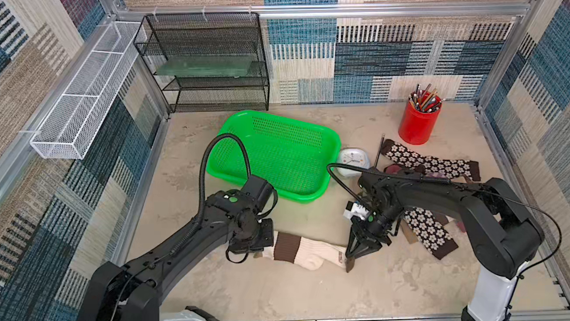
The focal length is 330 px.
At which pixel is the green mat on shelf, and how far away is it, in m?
(225, 68), 0.944 m
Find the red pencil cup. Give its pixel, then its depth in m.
(419, 119), 1.043 m
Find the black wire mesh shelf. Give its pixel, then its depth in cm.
(203, 67), 96.4 cm
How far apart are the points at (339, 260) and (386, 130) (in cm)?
50.0
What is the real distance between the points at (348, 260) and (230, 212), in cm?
37.8
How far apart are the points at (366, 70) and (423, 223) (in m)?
0.544
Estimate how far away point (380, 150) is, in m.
1.098
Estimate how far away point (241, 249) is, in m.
0.746
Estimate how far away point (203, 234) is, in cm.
53.2
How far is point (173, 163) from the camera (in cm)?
108.4
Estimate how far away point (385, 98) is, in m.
1.264
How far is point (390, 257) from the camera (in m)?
0.880
